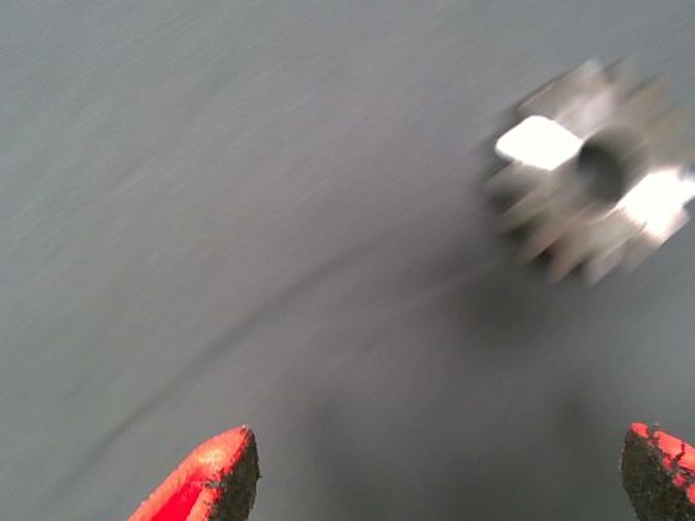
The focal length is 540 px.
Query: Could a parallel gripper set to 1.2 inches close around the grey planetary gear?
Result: No
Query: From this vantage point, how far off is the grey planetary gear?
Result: That's 4.5 inches.
